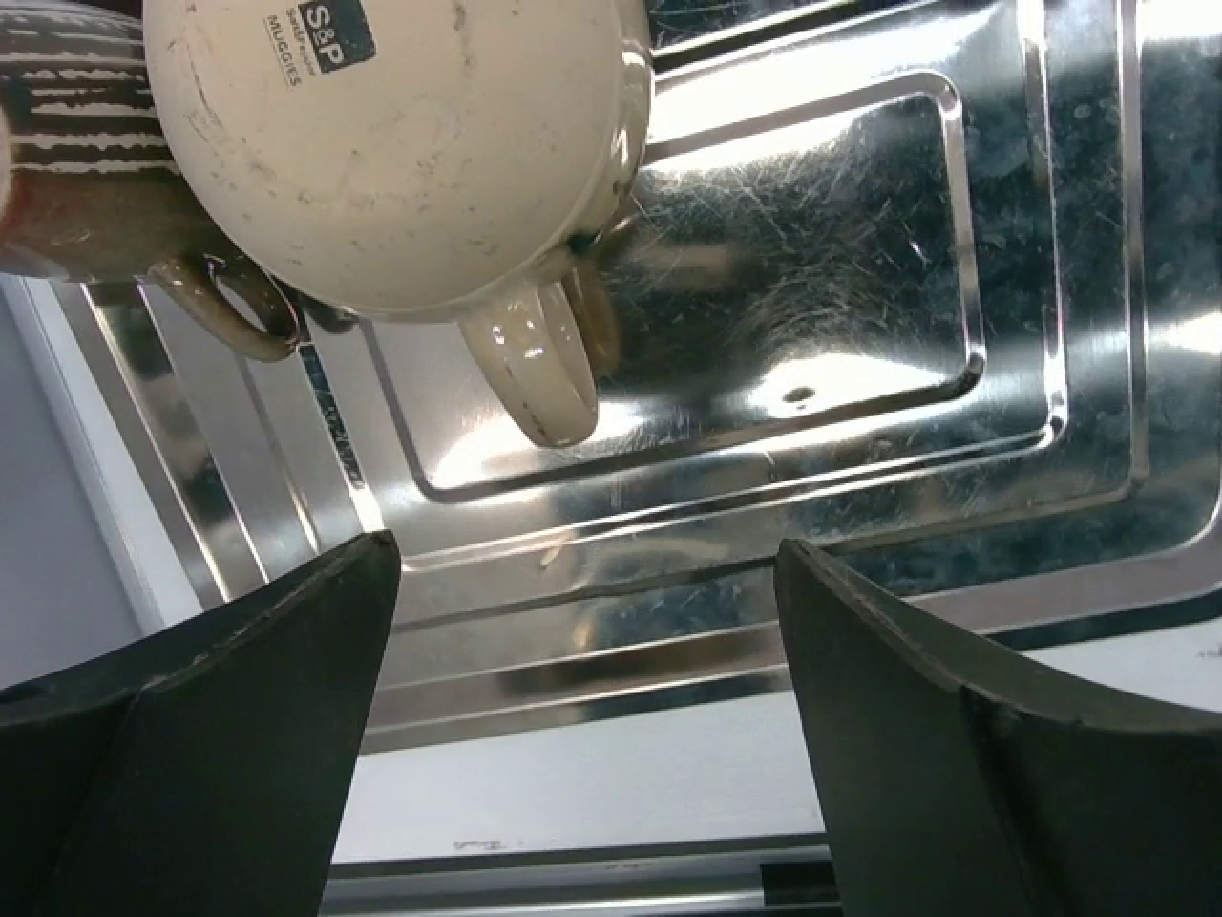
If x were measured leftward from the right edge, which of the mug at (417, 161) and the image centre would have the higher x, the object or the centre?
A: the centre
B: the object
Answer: B: the object
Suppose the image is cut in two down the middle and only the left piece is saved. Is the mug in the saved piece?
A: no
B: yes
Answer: B: yes
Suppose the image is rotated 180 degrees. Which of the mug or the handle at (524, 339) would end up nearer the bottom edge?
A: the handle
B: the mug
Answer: B: the mug
